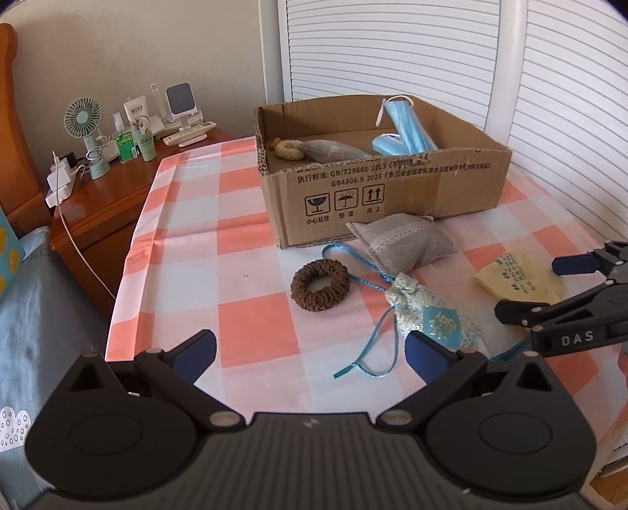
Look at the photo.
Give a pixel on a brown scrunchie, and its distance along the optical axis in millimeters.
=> 319,285, 227 mm
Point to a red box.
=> Not in view
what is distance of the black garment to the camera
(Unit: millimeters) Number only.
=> Black garment not found
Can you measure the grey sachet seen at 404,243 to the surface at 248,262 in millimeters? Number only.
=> 134
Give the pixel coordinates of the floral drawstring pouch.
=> 431,317
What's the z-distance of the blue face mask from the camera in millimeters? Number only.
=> 290
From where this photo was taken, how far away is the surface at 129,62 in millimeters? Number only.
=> 582
